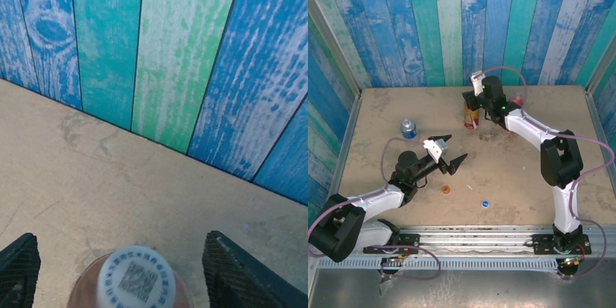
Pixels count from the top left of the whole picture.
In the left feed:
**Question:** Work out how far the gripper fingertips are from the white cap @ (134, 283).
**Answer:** 0.02 metres

